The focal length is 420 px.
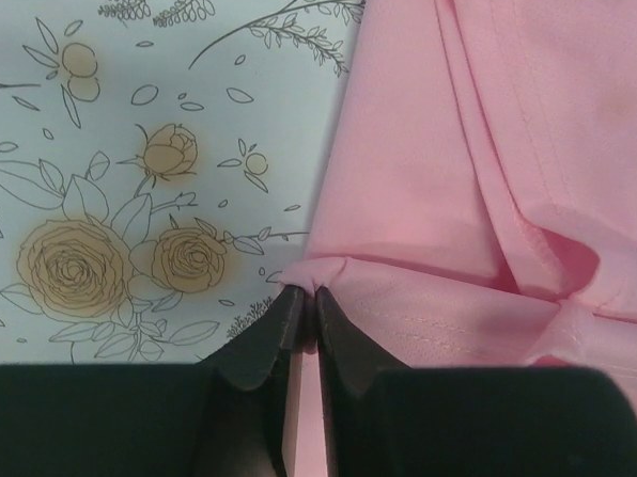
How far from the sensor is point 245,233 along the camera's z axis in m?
0.155

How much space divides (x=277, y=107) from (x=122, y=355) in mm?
113

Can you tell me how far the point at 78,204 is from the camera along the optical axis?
0.143 meters

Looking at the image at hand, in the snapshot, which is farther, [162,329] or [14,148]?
[162,329]

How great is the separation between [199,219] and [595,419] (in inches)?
5.39

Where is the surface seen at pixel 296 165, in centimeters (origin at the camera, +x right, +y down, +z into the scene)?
(-0.8, -2.6, 15.0)

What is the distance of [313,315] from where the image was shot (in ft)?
0.493

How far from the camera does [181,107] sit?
0.455ft

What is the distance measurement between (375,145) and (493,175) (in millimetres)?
45

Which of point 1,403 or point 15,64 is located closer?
point 1,403

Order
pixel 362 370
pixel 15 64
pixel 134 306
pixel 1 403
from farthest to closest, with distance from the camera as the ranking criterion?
pixel 134 306, pixel 15 64, pixel 362 370, pixel 1 403

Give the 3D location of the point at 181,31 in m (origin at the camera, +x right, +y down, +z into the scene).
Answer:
(-0.044, -0.066, 0.132)

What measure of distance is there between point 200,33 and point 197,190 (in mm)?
51

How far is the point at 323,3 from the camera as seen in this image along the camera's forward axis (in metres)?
0.136

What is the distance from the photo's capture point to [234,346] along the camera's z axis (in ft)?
0.291

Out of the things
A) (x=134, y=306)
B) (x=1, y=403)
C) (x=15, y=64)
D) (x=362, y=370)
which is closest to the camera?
(x=1, y=403)

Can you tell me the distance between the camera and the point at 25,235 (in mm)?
144

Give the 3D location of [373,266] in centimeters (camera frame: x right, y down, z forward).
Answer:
(2.0, 1.0, 15.6)

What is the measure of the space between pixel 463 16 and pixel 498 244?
82 millimetres

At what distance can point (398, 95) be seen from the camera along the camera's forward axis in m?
0.144

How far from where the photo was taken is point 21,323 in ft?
0.502

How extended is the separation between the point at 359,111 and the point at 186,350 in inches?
4.44

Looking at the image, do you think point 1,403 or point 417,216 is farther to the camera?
point 417,216
